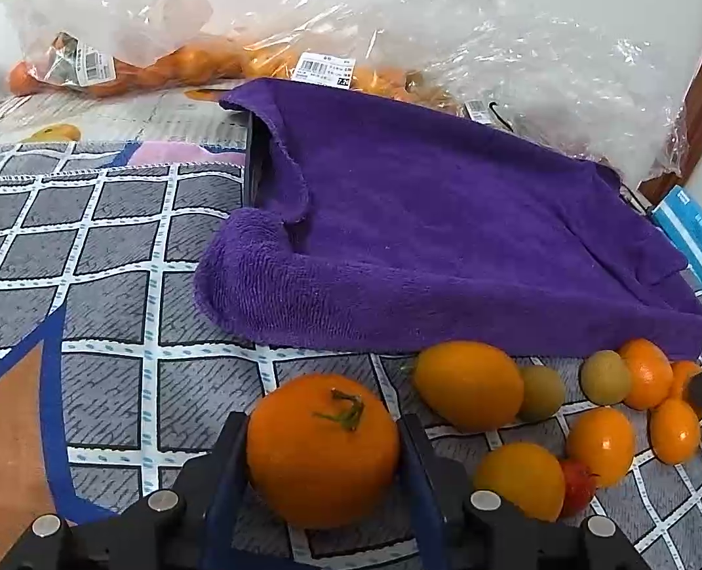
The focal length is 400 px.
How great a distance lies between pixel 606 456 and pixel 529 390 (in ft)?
0.143

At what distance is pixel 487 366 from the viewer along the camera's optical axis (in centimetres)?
13.3

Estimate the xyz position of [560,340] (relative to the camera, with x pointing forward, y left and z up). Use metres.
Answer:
(0.169, -0.098, -0.024)

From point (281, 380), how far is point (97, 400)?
6.4 centimetres

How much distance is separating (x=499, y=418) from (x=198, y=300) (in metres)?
0.113

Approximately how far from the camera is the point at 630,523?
0.121 meters

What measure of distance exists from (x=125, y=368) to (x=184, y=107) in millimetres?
240

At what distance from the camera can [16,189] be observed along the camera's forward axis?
0.551ft

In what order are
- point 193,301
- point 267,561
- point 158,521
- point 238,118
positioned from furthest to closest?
point 238,118 > point 193,301 > point 267,561 > point 158,521

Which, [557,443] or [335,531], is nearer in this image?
[335,531]

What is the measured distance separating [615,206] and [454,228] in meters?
0.205

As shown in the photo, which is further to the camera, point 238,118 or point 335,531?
point 238,118

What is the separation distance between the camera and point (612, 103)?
330 millimetres

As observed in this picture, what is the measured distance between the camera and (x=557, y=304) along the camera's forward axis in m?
0.156

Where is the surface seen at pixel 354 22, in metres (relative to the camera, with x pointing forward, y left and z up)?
(0.338, -0.008, 0.261)

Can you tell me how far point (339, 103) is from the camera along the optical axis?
0.276 metres

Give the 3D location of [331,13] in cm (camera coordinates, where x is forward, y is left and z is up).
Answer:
(33.0, 1.4, 26.8)

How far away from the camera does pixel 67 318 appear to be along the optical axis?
123 mm

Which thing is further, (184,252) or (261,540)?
(184,252)

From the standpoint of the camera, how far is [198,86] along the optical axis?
326mm

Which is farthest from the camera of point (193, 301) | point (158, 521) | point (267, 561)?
point (193, 301)

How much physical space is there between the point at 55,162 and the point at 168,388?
7.13 inches

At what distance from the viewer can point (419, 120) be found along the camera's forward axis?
0.299m
